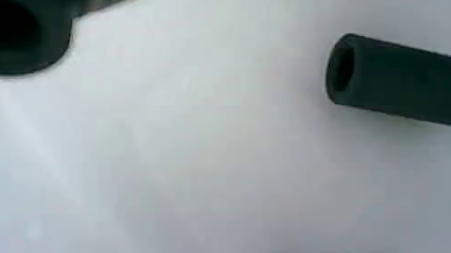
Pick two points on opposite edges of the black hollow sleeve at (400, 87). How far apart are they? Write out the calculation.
Real span ~ 1.8 cm
Edges: (395, 114), (408, 48)
Apparent span = sqrt((408 - 395)**2 + (114 - 48)**2) = 67 px
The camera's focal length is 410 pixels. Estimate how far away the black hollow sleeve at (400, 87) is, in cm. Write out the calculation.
Depth = focal length * real span / apparent span = 410 * 1.8 / 67 = 11.0 cm
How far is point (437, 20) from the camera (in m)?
0.140
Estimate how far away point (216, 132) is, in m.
0.109
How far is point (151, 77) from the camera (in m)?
0.106
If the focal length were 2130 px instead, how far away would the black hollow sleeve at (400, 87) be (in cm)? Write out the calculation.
Depth = focal length * real span / apparent span = 2130 * 1.8 / 67 = 57.2 cm
